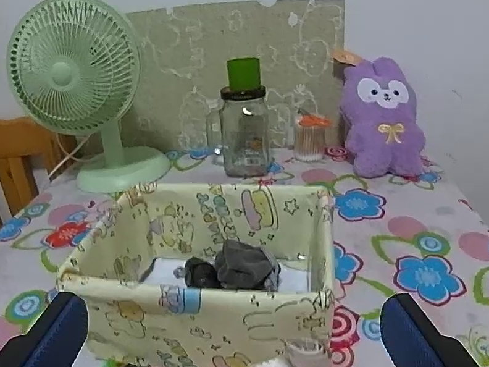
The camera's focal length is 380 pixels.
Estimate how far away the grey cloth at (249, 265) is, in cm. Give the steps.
True size ≈ 5.8 cm
Edges: (214, 263), (279, 267)
Size in the image = √((279 − 214)² + (267 − 263)²) = 65 px
Depth = focal length × true size ÷ size in the image = 380 × 5.8 ÷ 65 = 33.9 cm
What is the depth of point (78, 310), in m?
0.105
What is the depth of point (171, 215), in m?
0.382
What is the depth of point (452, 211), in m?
0.466
